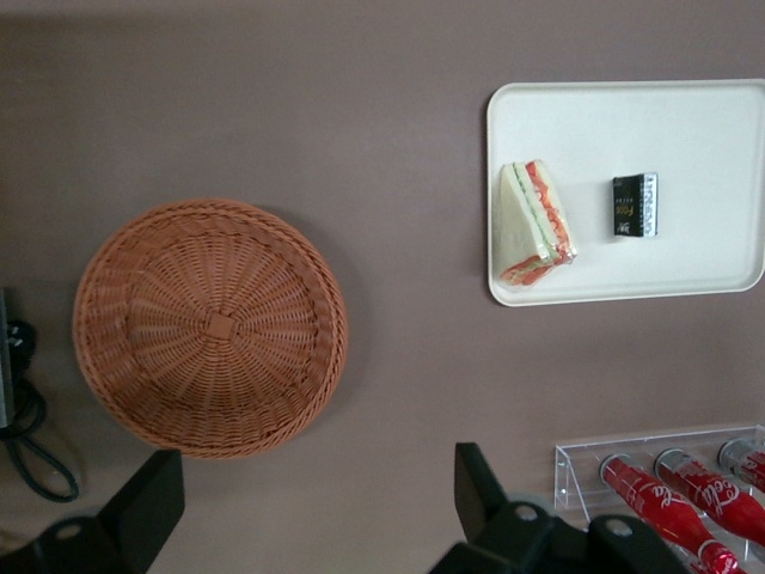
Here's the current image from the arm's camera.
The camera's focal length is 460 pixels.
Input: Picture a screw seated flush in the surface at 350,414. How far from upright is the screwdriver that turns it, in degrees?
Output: 0 degrees
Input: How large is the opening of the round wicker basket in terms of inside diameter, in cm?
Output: 27.4 centimeters
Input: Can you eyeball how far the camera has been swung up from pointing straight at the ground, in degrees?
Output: 10 degrees
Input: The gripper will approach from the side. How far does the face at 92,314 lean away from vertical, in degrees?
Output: 32 degrees
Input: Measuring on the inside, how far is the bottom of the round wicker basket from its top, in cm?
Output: 4.5 centimeters
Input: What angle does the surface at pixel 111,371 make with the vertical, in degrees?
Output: 29 degrees
